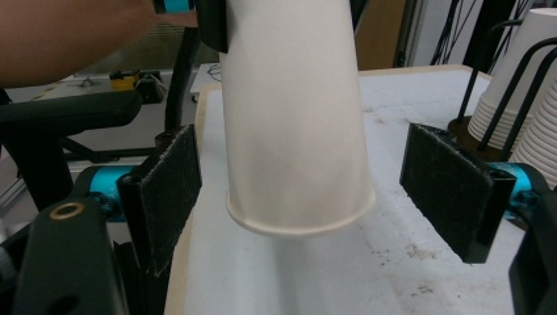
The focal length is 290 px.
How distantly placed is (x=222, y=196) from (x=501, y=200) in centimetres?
23.6

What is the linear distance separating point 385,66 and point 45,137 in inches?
80.10

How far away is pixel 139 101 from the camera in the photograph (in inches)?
15.84

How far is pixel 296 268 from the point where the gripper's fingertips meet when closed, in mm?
123

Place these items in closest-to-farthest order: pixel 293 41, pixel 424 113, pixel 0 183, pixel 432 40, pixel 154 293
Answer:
pixel 293 41 → pixel 154 293 → pixel 424 113 → pixel 0 183 → pixel 432 40

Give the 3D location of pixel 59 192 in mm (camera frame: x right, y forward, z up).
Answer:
(-307, 398, -50)

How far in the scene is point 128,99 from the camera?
382 millimetres

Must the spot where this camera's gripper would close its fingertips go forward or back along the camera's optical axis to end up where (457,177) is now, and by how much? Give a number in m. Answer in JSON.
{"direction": "back", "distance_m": 0.033}

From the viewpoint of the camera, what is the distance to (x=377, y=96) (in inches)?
18.28

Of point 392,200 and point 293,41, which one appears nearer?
point 293,41

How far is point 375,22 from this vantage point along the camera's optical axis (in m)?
1.781

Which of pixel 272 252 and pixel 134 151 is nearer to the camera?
pixel 272 252

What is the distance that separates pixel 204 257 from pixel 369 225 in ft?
0.451

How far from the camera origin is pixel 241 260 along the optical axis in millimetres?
216

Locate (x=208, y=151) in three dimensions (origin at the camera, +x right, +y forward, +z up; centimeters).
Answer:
(-8.4, 34.2, 0.6)

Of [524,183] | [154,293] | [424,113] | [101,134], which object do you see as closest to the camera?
[524,183]

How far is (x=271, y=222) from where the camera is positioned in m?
0.116

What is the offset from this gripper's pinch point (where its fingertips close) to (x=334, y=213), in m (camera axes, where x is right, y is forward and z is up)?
(0.013, 0.000, -0.016)

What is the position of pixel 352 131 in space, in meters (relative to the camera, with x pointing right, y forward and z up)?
(0.030, 0.114, 0.010)

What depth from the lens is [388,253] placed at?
21.7 centimetres

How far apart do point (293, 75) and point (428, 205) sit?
64 millimetres

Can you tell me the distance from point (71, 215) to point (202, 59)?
2.603 metres

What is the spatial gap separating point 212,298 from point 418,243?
0.161m

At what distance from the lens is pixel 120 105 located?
1.189 ft

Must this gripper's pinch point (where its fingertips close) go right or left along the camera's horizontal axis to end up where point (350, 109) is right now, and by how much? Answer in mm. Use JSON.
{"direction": "right", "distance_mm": 19}

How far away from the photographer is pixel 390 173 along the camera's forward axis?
0.974ft

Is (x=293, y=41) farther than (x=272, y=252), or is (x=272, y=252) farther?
(x=272, y=252)
